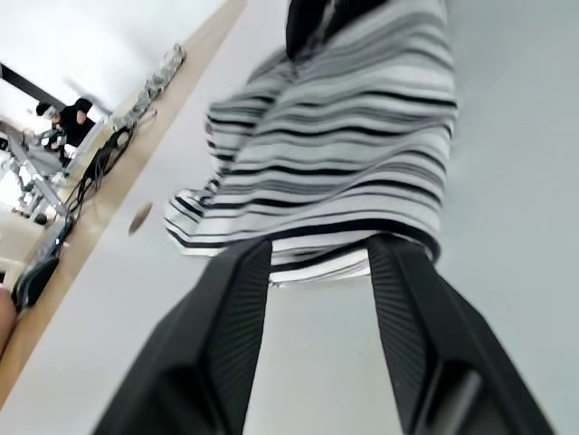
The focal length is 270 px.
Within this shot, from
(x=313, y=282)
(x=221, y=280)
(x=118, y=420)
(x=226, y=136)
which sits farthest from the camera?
(x=226, y=136)

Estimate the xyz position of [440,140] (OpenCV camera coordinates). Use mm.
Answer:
(64, -42, 126)

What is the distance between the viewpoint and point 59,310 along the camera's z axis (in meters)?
0.374

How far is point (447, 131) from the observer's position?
0.131 meters

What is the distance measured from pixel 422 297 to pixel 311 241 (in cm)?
6.7

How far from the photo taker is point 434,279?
0.065 meters

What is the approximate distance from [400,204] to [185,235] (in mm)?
183

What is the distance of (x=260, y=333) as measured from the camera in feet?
0.275

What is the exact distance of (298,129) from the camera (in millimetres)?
174

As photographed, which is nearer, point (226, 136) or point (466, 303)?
point (466, 303)

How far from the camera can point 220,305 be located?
6.0 centimetres

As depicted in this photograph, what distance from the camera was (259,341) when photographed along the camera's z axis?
83 mm

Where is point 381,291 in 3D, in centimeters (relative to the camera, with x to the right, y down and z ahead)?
(2.5, 1.8, 8.3)

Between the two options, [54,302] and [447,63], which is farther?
[54,302]

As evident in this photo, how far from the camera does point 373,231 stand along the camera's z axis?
10.5cm

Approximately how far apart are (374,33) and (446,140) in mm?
90

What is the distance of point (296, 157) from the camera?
0.545 ft

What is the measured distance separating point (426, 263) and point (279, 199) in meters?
0.104

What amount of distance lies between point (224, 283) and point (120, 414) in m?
0.029

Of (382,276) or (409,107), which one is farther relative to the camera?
(409,107)

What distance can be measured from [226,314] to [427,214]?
8.2 centimetres

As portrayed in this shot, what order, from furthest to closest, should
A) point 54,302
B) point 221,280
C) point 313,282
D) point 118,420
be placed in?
point 54,302 > point 313,282 > point 221,280 > point 118,420

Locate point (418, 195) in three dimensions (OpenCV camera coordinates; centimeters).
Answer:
(4.7, -1.4, 10.9)
